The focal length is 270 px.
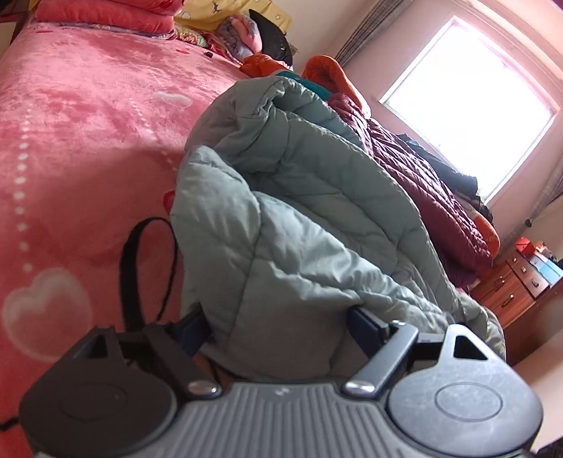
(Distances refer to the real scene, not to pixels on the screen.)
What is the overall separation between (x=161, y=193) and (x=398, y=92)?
2577 millimetres

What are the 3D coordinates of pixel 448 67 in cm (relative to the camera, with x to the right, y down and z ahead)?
(153.2, -153.0, 179.5)

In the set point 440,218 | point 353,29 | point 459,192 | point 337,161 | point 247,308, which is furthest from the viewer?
point 353,29

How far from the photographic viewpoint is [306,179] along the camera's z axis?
222 millimetres

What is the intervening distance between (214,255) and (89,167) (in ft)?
0.544

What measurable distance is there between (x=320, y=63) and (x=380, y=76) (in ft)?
4.552

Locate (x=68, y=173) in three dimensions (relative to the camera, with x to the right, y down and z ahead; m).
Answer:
(-0.171, -0.048, 0.163)

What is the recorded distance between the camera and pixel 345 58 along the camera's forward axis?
2.110 m

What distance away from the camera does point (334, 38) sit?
2094mm

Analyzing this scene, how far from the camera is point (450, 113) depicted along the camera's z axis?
190.7cm

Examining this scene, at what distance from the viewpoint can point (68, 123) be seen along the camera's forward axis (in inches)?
7.94

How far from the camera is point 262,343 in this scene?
116 mm

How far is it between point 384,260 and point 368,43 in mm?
2648

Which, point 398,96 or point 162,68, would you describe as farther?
point 398,96

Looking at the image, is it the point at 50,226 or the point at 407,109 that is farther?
the point at 407,109

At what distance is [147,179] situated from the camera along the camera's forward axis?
8.88 inches

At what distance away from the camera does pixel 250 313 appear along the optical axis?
114 millimetres
